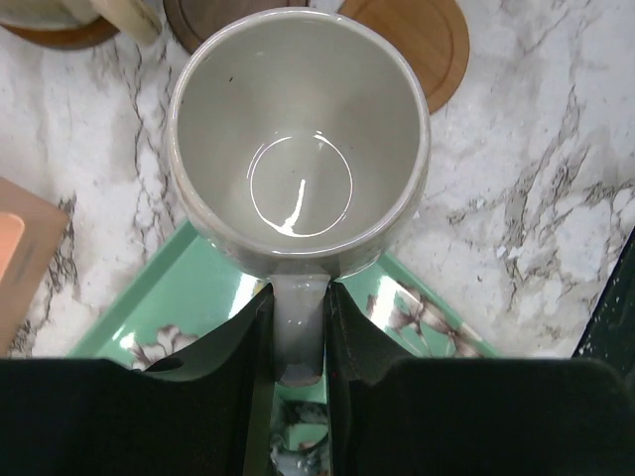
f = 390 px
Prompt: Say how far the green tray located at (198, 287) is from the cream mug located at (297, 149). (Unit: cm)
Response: 14.1

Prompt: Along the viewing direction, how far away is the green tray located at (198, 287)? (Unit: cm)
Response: 27.0

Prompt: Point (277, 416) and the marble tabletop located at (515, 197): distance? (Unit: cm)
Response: 21.4

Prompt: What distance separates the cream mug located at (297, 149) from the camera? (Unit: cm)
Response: 17.3

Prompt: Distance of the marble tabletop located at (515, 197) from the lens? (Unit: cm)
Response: 26.8

